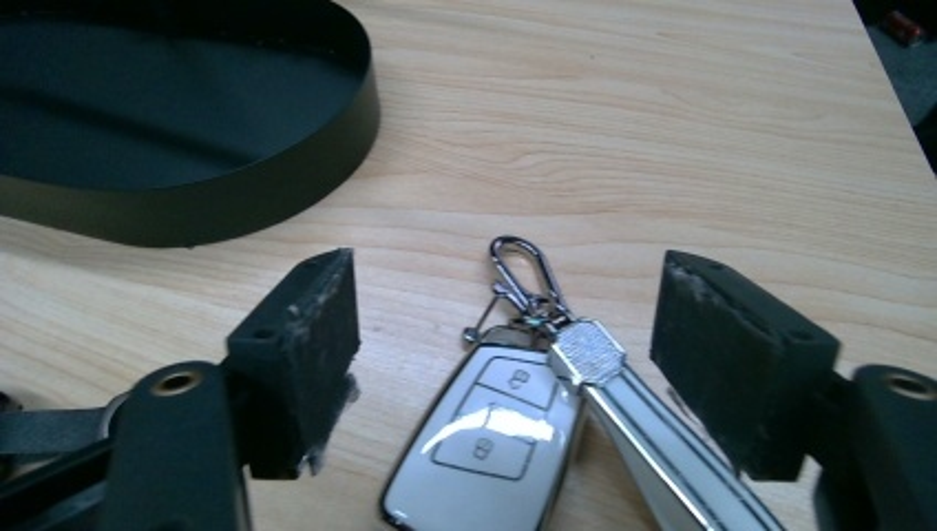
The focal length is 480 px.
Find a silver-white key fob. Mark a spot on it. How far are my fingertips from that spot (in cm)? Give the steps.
Where the fingertips would meet: pixel (505, 302), depth ~ 11.2 cm
Silver-white key fob: pixel (476, 481), depth ~ 11.5 cm
Forward = object depth - fingertip depth = 11.5 - 11.2 = 0.3 cm
Right of the fingertips ~ -0.7 cm
Down from the fingertips ~ 4.3 cm
Distance = sqrt(forward**2 + right**2 + down**2) = sqrt(0.3**2 + (-0.7)**2 + 4.3**2) = 4.4 cm
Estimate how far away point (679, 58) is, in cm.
27.1
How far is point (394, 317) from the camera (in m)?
0.164
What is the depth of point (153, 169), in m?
0.207
